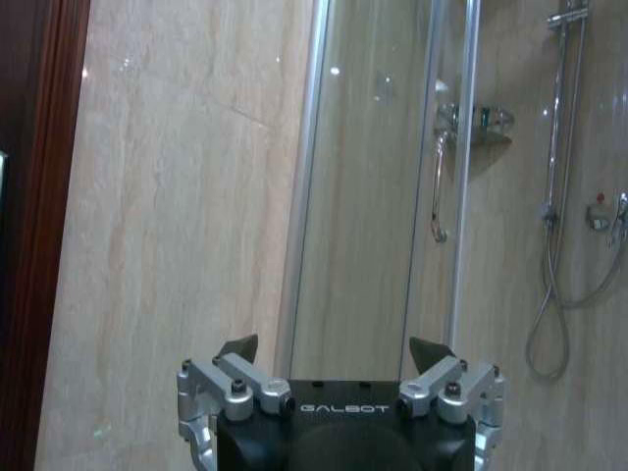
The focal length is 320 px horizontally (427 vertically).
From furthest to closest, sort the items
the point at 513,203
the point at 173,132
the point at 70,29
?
1. the point at 513,203
2. the point at 173,132
3. the point at 70,29

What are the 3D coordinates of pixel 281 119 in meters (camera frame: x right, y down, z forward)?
(-0.097, -0.236, 0.835)

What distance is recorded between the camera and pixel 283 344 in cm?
83.4

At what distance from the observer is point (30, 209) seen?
537 mm

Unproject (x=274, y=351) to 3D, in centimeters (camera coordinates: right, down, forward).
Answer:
(-11.6, 22.3, 84.4)

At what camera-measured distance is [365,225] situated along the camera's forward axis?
0.702 meters

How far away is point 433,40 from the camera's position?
610 millimetres

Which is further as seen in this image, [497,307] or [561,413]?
[497,307]

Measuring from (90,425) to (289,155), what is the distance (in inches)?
24.32

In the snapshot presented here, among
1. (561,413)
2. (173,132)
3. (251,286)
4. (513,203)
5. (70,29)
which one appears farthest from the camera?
(513,203)

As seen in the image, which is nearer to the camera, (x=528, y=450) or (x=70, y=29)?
(x=70, y=29)

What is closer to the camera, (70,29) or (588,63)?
(70,29)

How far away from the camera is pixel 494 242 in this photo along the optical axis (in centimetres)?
122.2

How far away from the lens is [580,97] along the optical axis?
1049mm

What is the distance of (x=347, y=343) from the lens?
698 mm

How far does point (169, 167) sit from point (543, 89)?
4.091 ft

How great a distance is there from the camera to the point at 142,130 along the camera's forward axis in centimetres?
64.6

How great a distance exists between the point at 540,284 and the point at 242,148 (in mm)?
1031

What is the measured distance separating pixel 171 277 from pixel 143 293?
2.27 inches

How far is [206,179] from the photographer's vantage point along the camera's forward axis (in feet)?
2.379

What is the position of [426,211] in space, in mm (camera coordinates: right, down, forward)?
(197, -38, 581)

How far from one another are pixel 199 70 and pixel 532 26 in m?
1.208

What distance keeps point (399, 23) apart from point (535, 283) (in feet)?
2.760
